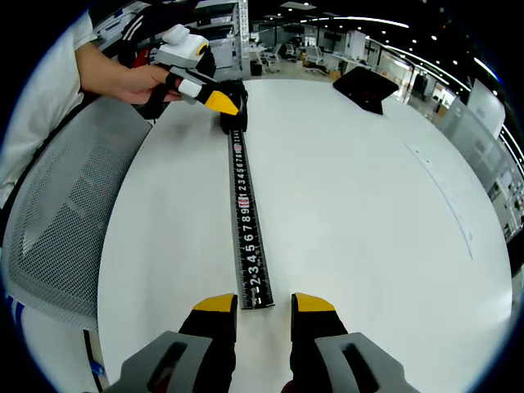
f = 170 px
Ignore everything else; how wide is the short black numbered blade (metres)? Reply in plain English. 0.025 m or so.
